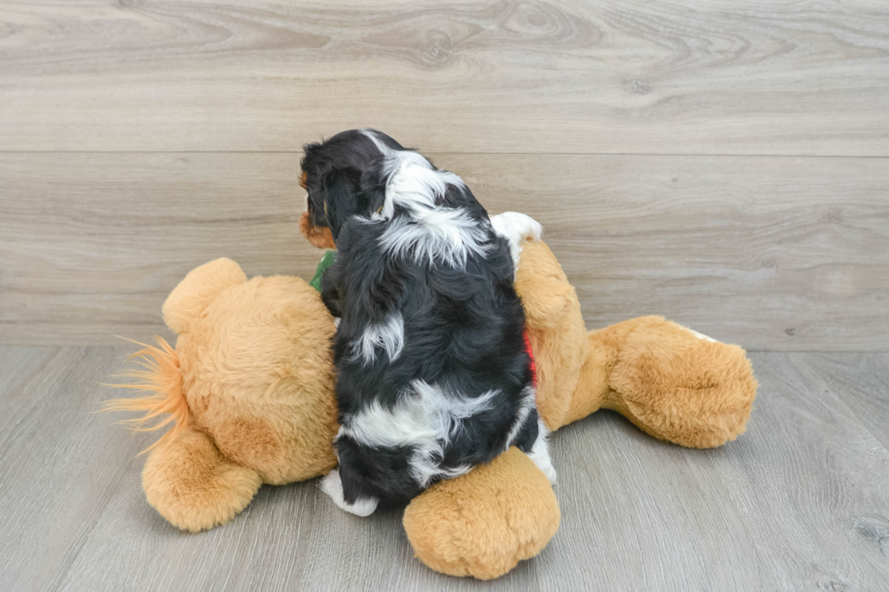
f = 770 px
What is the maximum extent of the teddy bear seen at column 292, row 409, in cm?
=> It's about 49.0 centimeters long.
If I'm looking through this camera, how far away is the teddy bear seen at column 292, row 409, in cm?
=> Roughly 57.5 centimeters from the viewpoint.
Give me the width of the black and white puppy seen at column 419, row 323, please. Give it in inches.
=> Around 5.1 inches, I'd say.
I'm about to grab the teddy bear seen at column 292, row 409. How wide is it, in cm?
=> 25.3 centimeters
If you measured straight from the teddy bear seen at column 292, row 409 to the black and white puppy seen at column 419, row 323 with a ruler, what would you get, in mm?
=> Around 130 millimeters.
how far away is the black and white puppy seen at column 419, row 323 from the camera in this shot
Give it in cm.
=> I'd say 51.9 centimeters.
